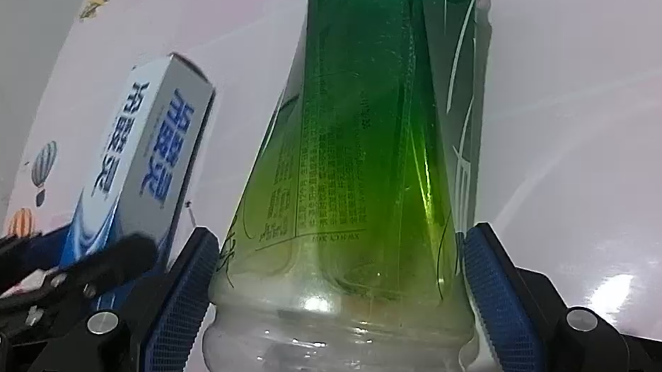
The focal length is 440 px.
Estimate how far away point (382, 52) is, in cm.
10.6
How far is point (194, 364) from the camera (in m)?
0.162
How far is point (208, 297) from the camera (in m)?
0.097
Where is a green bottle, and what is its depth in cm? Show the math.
Location: (378, 115)
Edge pixels: (231, 223), (456, 231)
Span in the image = √((456 - 231)² + (231 - 223)²) = 225 px
Actual span ≈ 5.4 cm
Depth = focal length × actual span / span in the image = 440 × 5.4 / 225 = 10.6 cm
